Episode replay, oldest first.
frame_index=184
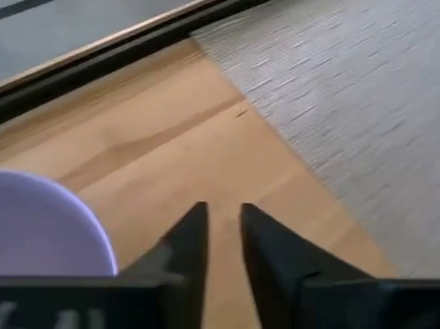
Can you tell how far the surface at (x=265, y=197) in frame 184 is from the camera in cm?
25 cm
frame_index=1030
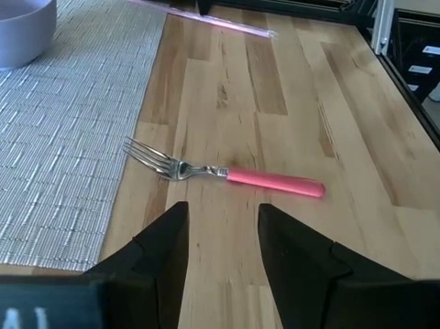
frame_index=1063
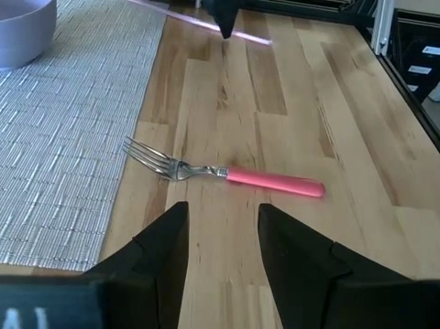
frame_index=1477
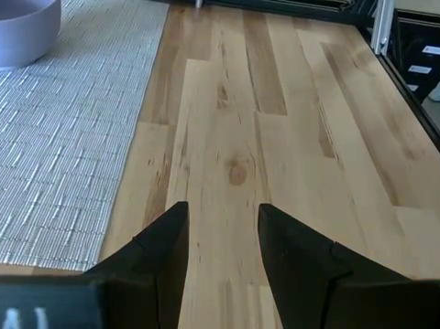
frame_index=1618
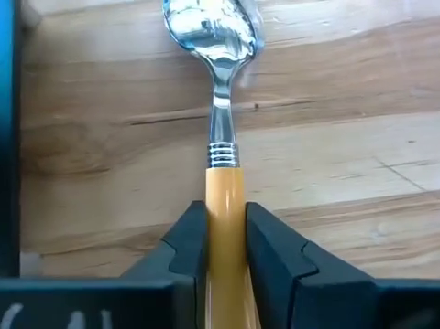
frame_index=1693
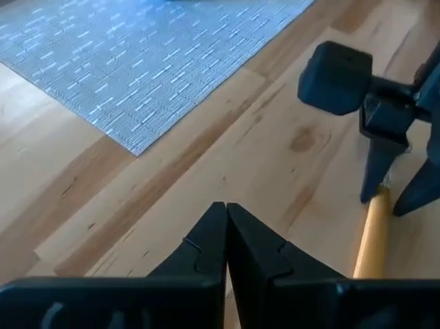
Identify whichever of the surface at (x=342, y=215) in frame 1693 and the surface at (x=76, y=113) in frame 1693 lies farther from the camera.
The surface at (x=76, y=113) in frame 1693
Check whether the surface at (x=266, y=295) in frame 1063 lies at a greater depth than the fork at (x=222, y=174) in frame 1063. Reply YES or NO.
NO
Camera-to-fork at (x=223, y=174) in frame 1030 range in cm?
29 cm
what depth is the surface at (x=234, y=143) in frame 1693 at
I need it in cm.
28 cm
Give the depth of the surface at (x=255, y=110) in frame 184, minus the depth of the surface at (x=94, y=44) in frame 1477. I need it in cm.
-13 cm
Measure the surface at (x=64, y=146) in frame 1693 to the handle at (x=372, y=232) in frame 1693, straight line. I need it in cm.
28 cm
